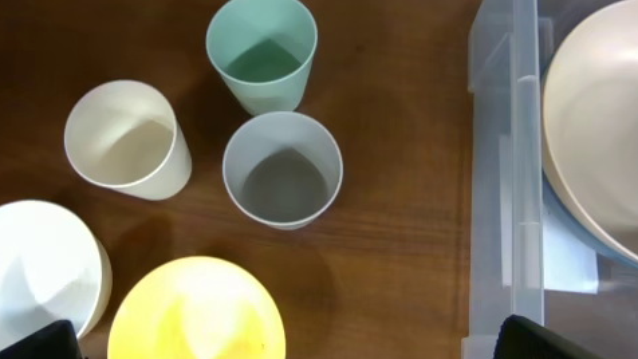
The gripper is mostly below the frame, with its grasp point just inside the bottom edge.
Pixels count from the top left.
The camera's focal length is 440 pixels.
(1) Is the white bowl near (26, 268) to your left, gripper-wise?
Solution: yes
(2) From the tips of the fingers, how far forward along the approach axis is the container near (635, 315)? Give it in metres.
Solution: approximately 0.181 m
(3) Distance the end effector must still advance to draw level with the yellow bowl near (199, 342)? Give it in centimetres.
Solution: approximately 17.6 cm
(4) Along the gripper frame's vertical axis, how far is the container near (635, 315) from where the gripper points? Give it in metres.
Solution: down 0.157 m
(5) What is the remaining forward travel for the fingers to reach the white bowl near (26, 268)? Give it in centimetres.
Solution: approximately 21.8 cm
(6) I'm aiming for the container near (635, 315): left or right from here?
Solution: right
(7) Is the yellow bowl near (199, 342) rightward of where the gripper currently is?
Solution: no
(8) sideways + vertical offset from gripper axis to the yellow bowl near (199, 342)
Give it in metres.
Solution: left 0.071 m and down 0.180 m
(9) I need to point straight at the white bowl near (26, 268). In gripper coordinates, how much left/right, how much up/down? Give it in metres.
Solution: left 0.218 m and down 0.142 m
